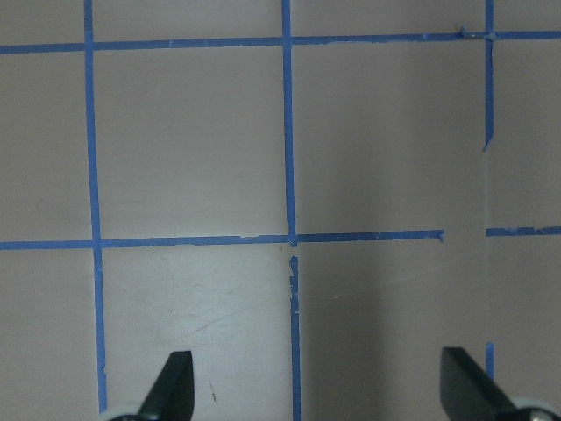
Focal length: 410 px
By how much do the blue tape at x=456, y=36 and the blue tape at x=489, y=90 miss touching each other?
approx. 1.3 cm
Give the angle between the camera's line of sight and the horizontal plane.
approx. 88°
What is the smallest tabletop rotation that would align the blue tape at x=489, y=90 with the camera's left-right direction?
approx. 90°
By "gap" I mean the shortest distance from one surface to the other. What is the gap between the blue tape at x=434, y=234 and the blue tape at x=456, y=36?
approx. 22.7 cm
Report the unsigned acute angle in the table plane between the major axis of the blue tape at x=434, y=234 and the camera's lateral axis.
approx. 0°
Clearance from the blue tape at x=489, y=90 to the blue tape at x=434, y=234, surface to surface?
approx. 11.0 cm
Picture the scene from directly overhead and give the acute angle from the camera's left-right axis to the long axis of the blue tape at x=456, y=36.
approx. 1°
